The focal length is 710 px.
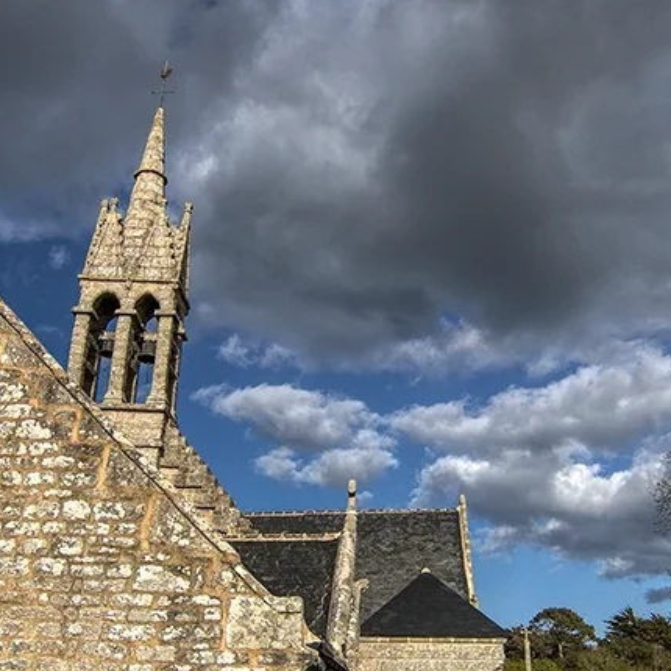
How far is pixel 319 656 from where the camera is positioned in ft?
21.3

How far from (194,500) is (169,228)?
21.1ft

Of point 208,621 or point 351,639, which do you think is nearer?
point 208,621

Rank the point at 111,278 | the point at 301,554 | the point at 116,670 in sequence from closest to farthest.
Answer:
1. the point at 116,670
2. the point at 301,554
3. the point at 111,278

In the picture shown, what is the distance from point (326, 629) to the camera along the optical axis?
10283 mm

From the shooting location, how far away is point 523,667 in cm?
4568

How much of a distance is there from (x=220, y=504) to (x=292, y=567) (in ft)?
9.05

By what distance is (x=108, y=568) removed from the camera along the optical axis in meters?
6.22

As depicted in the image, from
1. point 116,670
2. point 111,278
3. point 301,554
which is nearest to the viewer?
point 116,670

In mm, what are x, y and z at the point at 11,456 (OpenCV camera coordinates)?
(-3007, 1138, 6650)

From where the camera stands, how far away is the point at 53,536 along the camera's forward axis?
636 centimetres

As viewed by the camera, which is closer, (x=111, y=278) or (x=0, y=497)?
(x=0, y=497)

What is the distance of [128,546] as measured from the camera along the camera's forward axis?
6275 millimetres

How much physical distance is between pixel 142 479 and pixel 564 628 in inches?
2532

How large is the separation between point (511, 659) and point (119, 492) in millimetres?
52247

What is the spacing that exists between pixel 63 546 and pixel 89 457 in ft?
2.70

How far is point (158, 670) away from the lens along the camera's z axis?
5.87 m

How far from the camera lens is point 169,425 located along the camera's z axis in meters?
14.4

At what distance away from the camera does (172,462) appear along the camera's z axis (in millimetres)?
13855

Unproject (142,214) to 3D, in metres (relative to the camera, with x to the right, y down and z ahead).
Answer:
(-4.47, -2.76, 17.09)

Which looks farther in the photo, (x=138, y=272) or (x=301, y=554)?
(x=138, y=272)

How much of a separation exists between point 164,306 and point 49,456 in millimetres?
9091

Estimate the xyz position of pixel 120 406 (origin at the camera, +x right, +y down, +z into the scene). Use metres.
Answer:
(-4.27, 1.45, 14.27)
